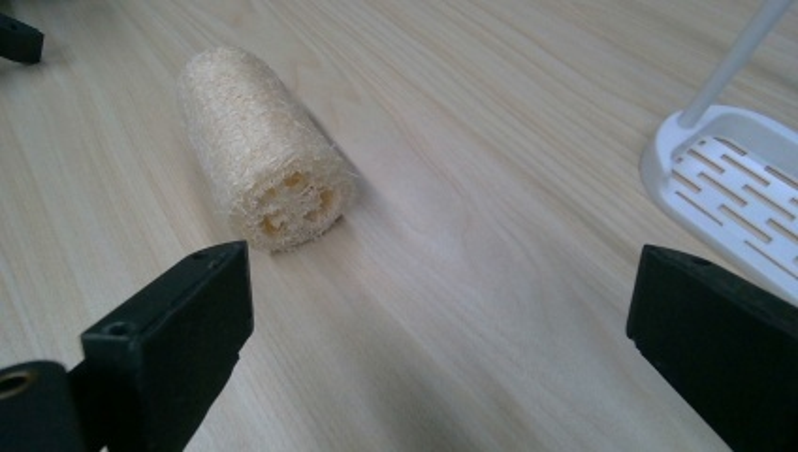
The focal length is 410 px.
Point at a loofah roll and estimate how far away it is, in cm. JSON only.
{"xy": [277, 172], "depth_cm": 13.5}
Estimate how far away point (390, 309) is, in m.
0.16
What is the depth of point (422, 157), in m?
0.20
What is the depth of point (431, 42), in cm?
24.3
